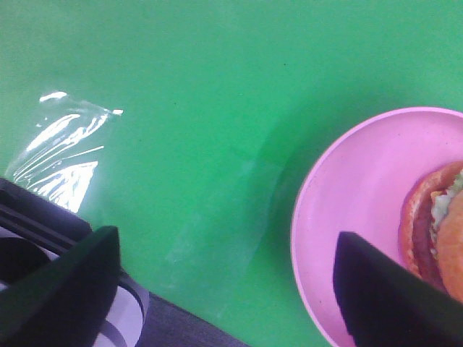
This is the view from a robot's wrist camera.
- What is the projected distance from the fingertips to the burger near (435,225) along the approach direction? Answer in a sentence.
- Ignoring sideways offset, the burger near (435,225) is ahead of the fingertips along the gripper's axis by 11.9 centimeters.
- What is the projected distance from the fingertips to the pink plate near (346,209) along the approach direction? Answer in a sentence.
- Ignoring sideways offset, the pink plate near (346,209) is ahead of the fingertips along the gripper's axis by 14.6 centimeters.
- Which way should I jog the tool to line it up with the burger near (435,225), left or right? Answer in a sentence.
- Horizontally, the burger near (435,225) is offset from the gripper to the right.
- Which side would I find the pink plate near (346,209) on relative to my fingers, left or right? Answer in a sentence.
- Measured against the claw, the pink plate near (346,209) lies right.
